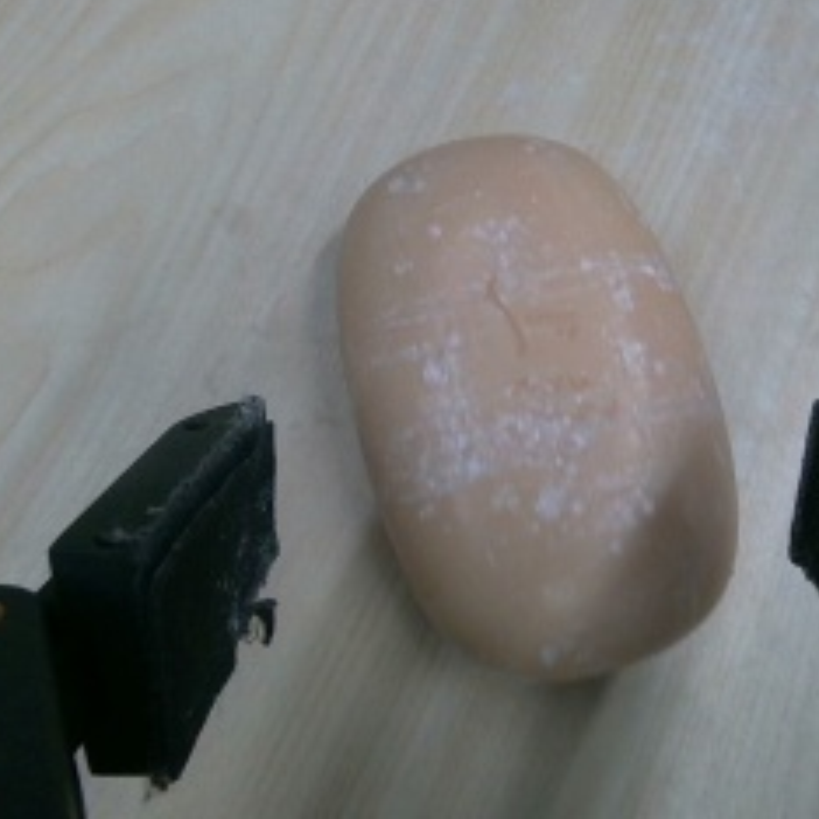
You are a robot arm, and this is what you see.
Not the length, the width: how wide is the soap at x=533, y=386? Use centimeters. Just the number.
5.6
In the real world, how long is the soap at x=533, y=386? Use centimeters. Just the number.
8.8
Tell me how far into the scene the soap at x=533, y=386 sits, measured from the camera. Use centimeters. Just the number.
11.2
